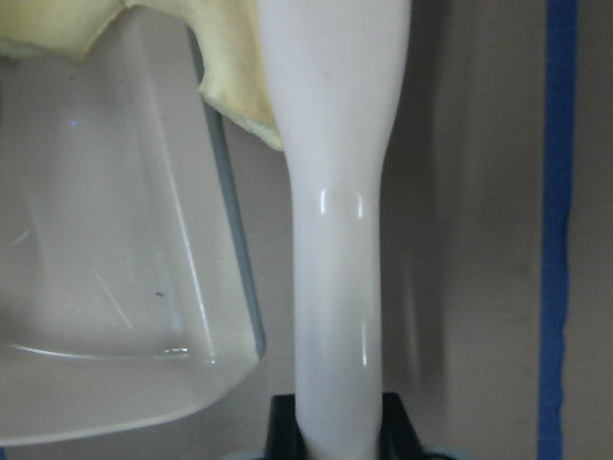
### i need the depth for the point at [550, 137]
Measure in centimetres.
18.0 centimetres.

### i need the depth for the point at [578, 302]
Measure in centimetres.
19.1 centimetres.

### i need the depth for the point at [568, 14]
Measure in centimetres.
17.2 centimetres.

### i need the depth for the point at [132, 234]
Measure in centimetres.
19.8 centimetres.

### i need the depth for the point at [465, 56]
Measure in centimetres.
17.8 centimetres.

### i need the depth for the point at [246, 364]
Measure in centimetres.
20.7 centimetres.

